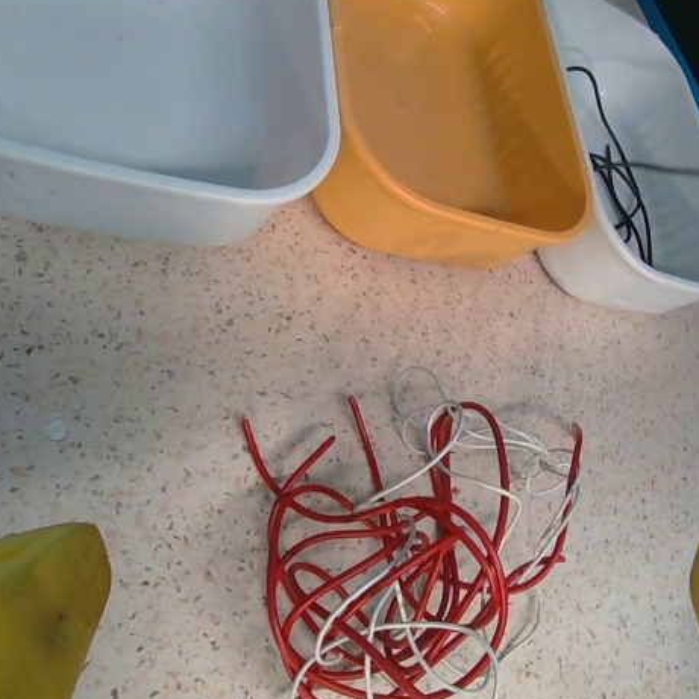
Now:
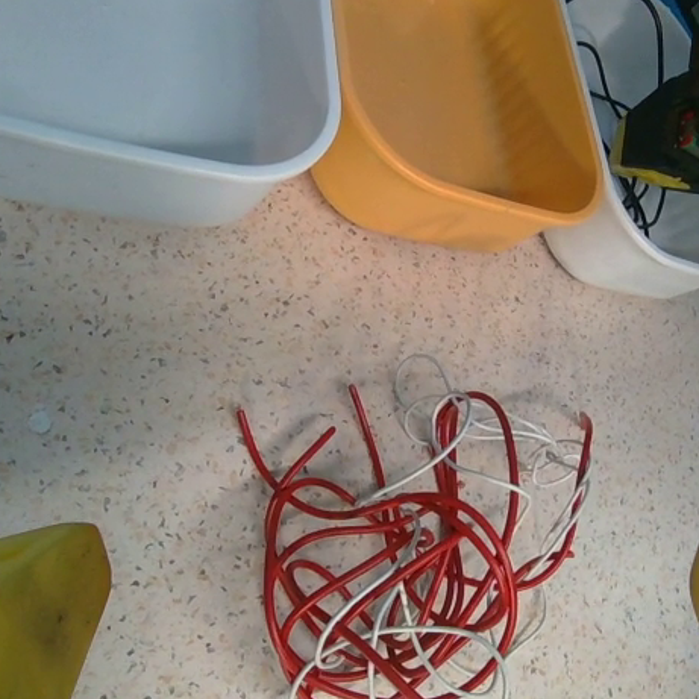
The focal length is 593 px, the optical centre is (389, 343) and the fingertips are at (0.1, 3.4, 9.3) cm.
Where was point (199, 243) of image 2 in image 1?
[206, 262]
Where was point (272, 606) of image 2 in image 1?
[274, 605]
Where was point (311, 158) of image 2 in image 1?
[312, 182]
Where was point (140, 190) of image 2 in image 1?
[151, 213]
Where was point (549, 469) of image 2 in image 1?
[543, 477]
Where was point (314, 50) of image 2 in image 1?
[315, 81]
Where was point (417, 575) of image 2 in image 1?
[413, 578]
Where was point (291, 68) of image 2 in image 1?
[294, 98]
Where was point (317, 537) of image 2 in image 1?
[318, 540]
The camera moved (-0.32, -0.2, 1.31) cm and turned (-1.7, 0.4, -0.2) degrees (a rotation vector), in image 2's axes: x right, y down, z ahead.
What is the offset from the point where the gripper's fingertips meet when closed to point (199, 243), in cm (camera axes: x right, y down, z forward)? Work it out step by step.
In image 1: (206, 262)
Lens distortion: small
Without the rotation = (206, 262) rotated by (1.7, -0.4, 0.2) degrees = (201, 243)
Shift in x = 201 - 199 = 2 px, too small to triangulate
Depth by eye ≈ 25.7 cm
Right of the camera = (x - centre x) * depth / focal length = (199 - 389) * 25.7 / 593 = -8.2 cm
Down from the camera = (y - centre y) * depth / focal length = (243 - 343) * 25.7 / 593 = -4.3 cm
From the fingertips = (right, down, depth) - fingertips = (-8.2, -4.3, 25.7) - (0.1, 3.4, 9.3) = (-8.3, -7.7, 16.4) cm
Would closing now pinch that exact spot? no
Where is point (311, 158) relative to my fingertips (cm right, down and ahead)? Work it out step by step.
In image 1: (312, 182)
Lens distortion: small
Without the rotation = (312, 182) rotated by (1.7, -0.4, 0.2) degrees = (308, 163)
Shift in y = 163 - 158 = 5 px, too small to triangulate
Depth by eye ≈ 22.1 cm
Right of the camera = (x - centre x) * depth / focal length = (311 - 389) * 22.1 / 593 = -2.9 cm
Down from the camera = (y - centre y) * depth / focal length = (158 - 343) * 22.1 / 593 = -6.9 cm
From the fingertips = (right, down, depth) - fingertips = (-2.9, -6.9, 22.1) - (0.1, 3.4, 9.3) = (-3.0, -10.3, 12.8) cm
Would closing now pinch that exact spot? no
